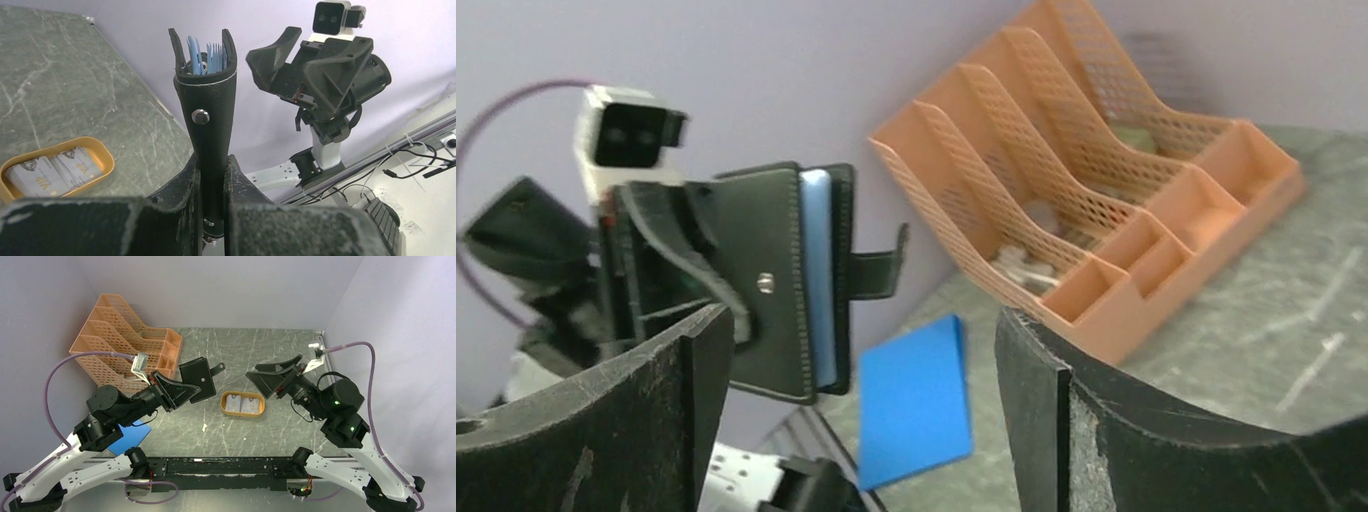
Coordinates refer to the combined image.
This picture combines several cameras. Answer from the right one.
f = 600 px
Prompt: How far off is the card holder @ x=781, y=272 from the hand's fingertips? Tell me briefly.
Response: The straight-line distance between the gripper tips and the card holder @ x=781, y=272 is 4.7 inches.

